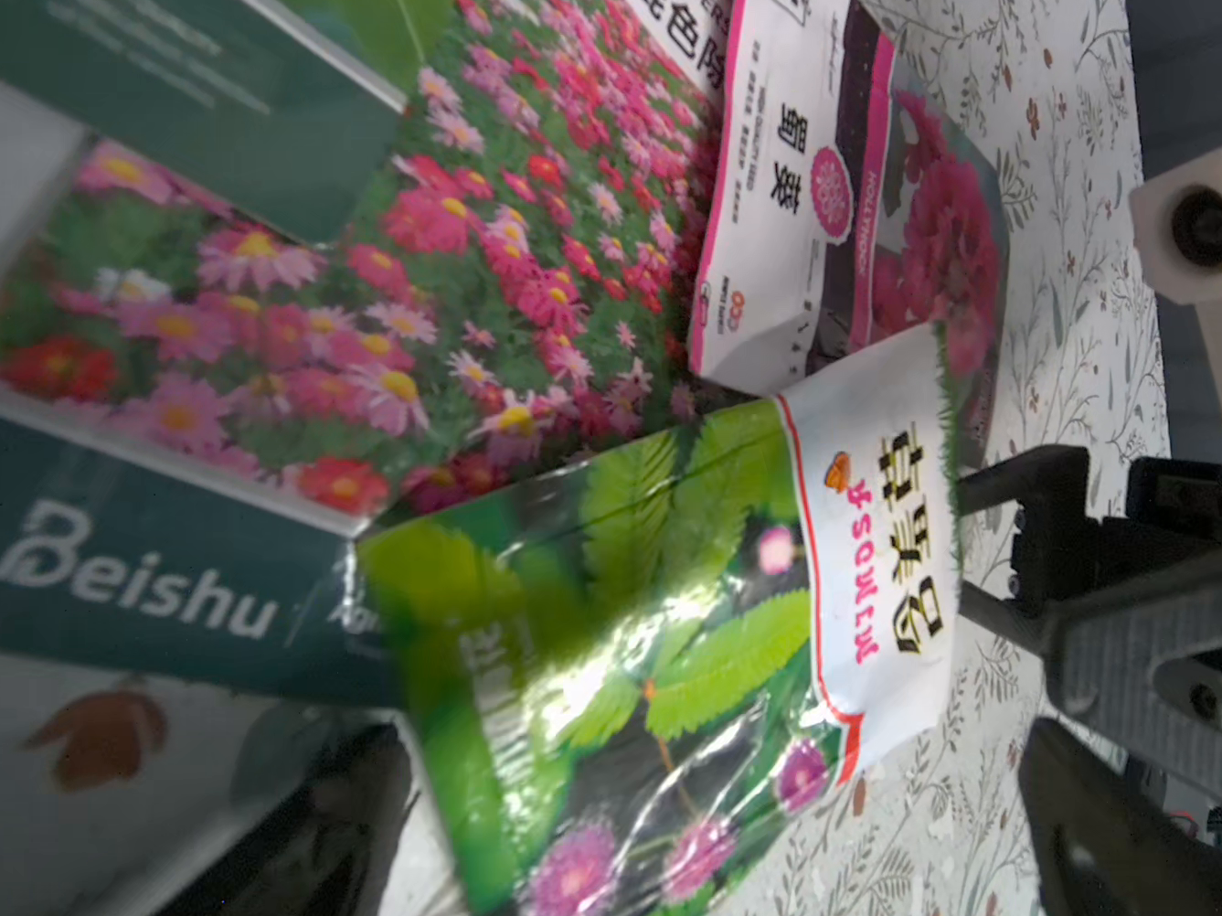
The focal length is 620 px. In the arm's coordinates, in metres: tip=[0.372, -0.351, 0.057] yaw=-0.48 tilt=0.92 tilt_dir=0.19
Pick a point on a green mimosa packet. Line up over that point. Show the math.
Green mimosa packet: at (661, 665)
Spot straight below the gripper: (615, 711)
Error right in the picture ≈ 0.008 m
Error up in the picture ≈ 0.006 m
Picture right, in the arm's axes = (cos(yaw), sin(yaw)) = (cos(-0.48), sin(-0.48)) = (0.887, -0.462)
Picture up, in the arm's axes = (-sin(yaw), cos(yaw)) = (0.462, 0.887)
Move = error right · picture right + error up · picture up = 0.008 · (0.887, -0.462) + 0.006 · (0.462, 0.887) = (0.010, 0.002) m
New position = tip + move = (0.372, -0.351) + (0.010, 0.002) = (0.382, -0.349) m
Length of the move = √(0.010² + 0.002²) = 0.010 m
Lined up already (within 0.02 m)? 0.010 < 0.02, so yes
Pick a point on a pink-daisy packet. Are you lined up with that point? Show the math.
Pink-daisy packet: at (412, 259)
Spot straight below the gripper: (615, 711)
Error right in the picture ≈ -0.033 m
Error up in the picture ≈ 0.072 m
Picture right, in the arm's axes = (cos(yaw), sin(yaw)) = (cos(-0.48), sin(-0.48)) = (0.887, -0.462)
Picture up, in the arm's axes = (-sin(yaw), cos(yaw)) = (0.462, 0.887)
Move = error right · picture right + error up · picture up = -0.033 · (0.887, -0.462) + 0.072 · (0.462, 0.887) = (0.004, 0.079) m
New position = tip + move = (0.372, -0.351) + (0.004, 0.079) = (0.376, -0.272) m
Length of the move = √(0.004² + 0.079²) = 0.079 m
Lined up (within 0.02 m)? 0.079 ≥ 0.02, so no
